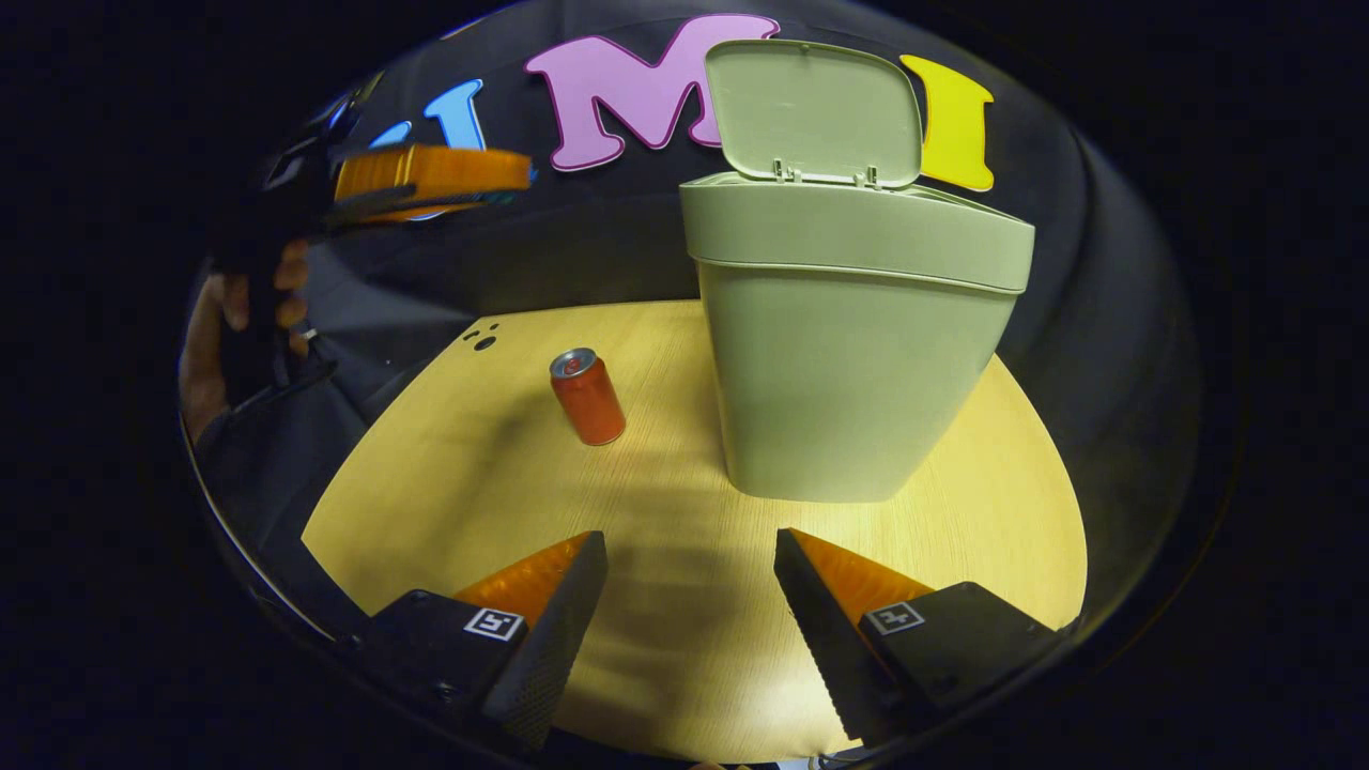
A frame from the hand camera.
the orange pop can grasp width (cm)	6.0
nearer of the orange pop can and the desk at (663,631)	desk
